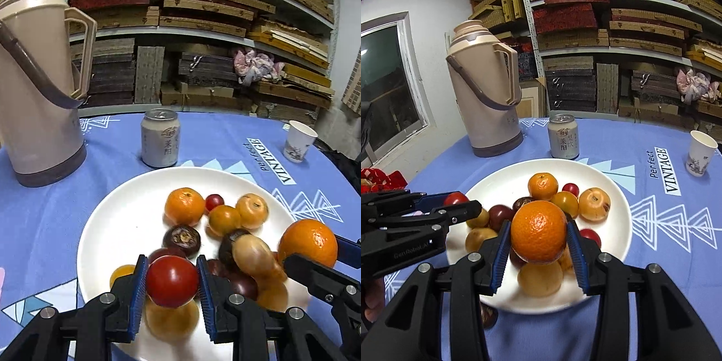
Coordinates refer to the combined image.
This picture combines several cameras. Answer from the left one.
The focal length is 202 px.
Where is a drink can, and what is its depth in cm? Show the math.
Position in the image: (160, 139)
Endpoints: (140, 138), (179, 138)
Size in the image = 179 - 140 = 39 px
Actual size ≈ 6.3 cm
Distance = focal length × actual size / size in the image = 202 × 6.3 / 39 = 32.6 cm
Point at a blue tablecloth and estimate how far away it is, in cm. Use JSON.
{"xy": [18, 222], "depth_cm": 23.8}
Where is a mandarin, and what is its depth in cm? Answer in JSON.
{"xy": [308, 242], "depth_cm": 10.6}
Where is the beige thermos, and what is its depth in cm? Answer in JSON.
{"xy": [37, 95], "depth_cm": 19.7}
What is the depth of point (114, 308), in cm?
7.3
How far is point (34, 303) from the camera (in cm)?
16.6
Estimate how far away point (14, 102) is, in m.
0.186
